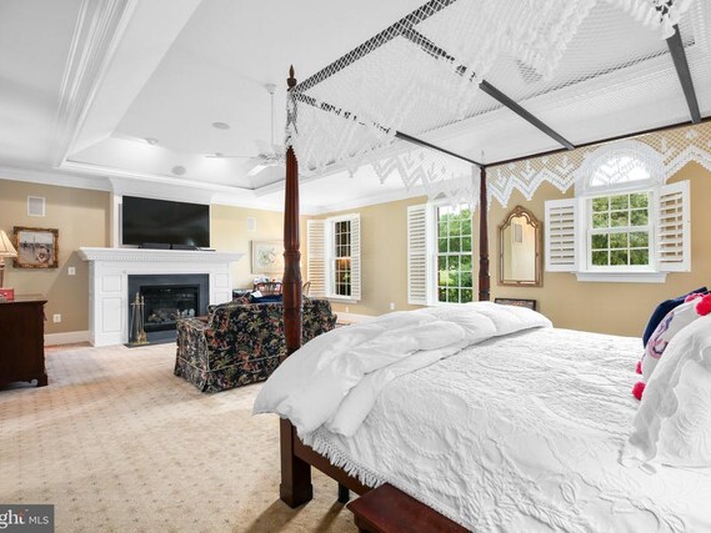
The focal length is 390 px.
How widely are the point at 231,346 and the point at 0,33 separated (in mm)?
2741

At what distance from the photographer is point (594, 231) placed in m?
4.42

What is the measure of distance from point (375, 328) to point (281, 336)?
87.8 inches

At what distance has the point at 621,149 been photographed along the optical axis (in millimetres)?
2580

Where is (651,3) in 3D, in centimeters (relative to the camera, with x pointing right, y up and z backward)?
(92, 81, -119)

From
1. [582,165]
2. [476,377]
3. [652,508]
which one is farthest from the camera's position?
[582,165]

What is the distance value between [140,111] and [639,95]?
4.28m

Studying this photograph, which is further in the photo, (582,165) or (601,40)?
(582,165)

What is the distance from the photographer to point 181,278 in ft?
21.8

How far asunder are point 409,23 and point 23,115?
13.8 feet

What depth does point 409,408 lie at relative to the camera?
135 centimetres

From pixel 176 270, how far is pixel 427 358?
590 cm

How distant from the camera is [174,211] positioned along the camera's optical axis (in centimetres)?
677

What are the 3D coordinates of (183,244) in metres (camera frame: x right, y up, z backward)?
(-2.94, 0.38, -6.81)

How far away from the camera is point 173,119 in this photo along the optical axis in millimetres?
4235

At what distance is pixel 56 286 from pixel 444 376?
6.64 m

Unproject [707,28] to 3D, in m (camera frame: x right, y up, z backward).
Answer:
(1.48, 1.00, -1.61)

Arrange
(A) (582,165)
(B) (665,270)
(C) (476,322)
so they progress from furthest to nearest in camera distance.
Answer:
1. (B) (665,270)
2. (A) (582,165)
3. (C) (476,322)

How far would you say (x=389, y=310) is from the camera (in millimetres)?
7382

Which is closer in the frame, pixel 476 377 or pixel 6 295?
pixel 476 377

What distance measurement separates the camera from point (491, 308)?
7.81ft

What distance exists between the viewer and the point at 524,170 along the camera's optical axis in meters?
3.05

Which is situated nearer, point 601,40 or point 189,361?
point 601,40
